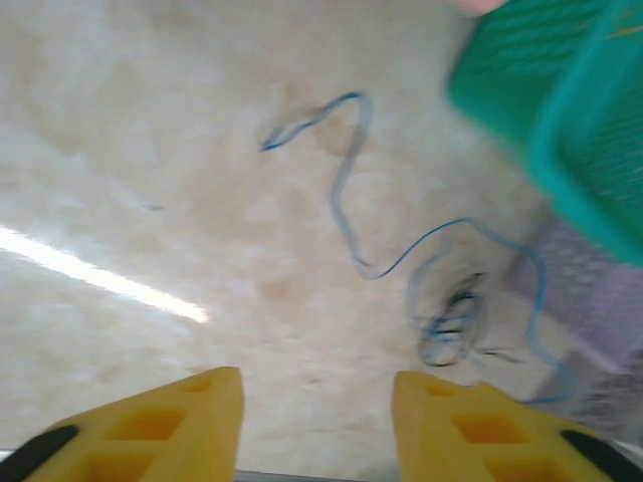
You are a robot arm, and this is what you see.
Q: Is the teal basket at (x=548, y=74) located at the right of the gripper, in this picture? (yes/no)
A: Yes.
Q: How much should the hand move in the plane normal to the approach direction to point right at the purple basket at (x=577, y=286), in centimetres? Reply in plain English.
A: To line the gripper up with the purple basket at (x=577, y=286) in its own frame, it should move 25.1 cm to the right and 13.1 cm down.
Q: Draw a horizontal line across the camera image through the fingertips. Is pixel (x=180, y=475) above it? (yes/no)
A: No.
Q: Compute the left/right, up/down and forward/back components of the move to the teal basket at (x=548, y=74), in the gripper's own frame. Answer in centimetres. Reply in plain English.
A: In the end effector's own frame, reaching the teal basket at (x=548, y=74) takes a move of 12.0 cm to the right, 6.2 cm up and 15.5 cm forward.
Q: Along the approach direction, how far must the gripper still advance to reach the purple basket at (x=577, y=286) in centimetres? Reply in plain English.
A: Along where the gripper points, the separation between its tips and the purple basket at (x=577, y=286) is 25.5 cm.
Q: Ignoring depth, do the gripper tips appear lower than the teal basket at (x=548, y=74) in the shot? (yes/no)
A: Yes.
